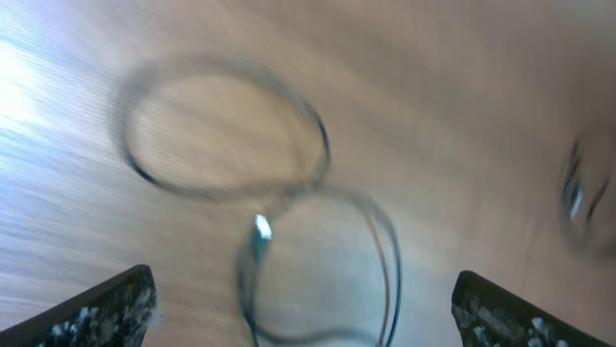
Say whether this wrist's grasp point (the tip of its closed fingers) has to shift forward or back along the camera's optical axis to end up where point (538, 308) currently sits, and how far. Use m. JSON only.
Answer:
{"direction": "back", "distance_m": 0.026}

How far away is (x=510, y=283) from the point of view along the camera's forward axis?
0.359 metres

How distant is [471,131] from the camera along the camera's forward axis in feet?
1.153

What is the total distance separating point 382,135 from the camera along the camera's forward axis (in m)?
0.303

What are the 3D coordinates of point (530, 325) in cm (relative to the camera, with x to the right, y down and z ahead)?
(4.7, 3.2, 6.5)

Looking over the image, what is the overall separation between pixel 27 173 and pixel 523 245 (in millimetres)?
478

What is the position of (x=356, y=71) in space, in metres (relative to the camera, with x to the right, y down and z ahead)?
(0.046, -0.097, 0.297)

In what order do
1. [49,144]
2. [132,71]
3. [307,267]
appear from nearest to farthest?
[49,144], [132,71], [307,267]

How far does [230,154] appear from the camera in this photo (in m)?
0.245

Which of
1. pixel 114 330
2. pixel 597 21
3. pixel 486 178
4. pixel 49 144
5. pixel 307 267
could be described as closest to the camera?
pixel 114 330

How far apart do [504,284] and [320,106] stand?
0.294 metres

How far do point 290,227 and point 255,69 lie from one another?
13.4cm

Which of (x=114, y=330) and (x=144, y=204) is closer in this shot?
(x=114, y=330)

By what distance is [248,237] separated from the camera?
0.245m

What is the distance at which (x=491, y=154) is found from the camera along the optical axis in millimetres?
362

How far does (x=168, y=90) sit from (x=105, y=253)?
0.122 meters

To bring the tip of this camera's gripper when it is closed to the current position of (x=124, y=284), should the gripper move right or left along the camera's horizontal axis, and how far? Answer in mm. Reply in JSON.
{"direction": "left", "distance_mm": 46}

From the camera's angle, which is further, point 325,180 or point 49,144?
point 325,180

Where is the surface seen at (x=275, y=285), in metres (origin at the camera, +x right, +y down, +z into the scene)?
(-0.026, 0.090, 0.251)

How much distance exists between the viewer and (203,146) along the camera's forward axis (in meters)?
0.237

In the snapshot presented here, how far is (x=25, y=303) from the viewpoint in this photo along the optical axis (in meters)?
0.189

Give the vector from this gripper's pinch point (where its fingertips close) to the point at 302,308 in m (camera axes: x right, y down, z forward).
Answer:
(-0.004, 0.078, 0.163)

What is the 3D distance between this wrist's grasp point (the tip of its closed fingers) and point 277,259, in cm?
16.4

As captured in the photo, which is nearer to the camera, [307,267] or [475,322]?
[475,322]

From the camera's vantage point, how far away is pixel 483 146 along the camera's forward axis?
0.358m

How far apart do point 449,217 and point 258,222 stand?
20.5 centimetres

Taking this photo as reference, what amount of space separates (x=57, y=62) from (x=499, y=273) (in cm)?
45.2
